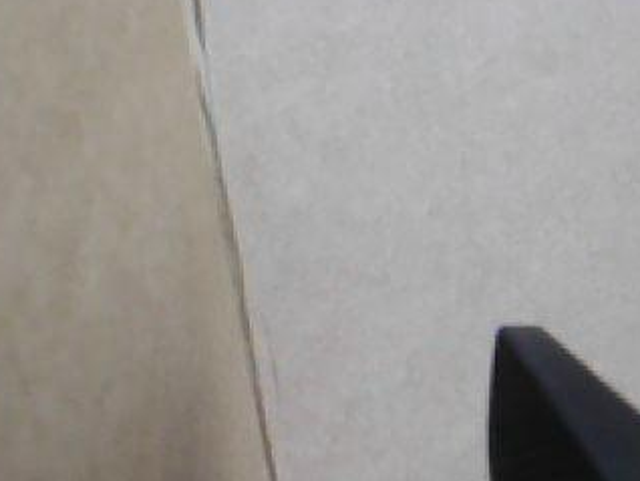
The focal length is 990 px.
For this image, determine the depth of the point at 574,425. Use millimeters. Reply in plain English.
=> Looks like 94 millimeters.
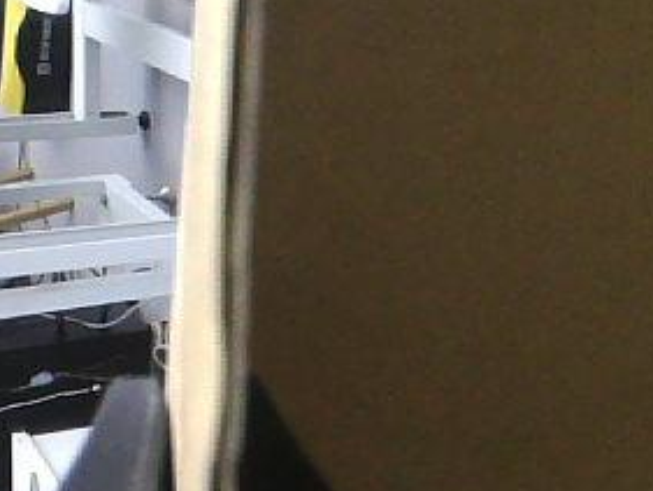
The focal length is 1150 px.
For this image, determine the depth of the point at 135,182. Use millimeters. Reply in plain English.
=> Looks like 3013 millimeters.
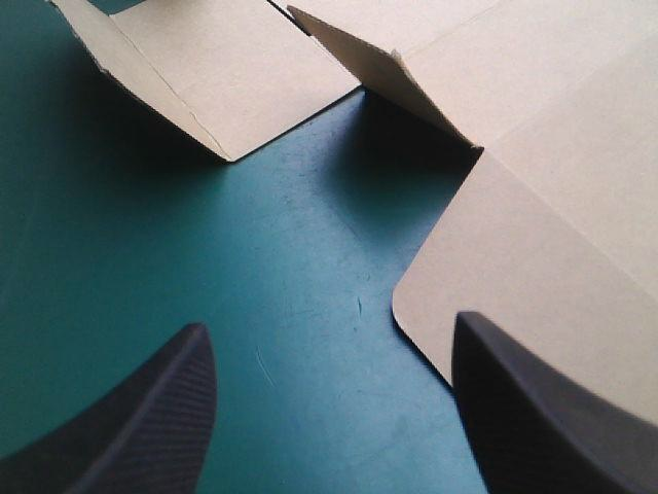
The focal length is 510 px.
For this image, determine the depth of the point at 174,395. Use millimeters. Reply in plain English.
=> Looks like 94 millimeters.
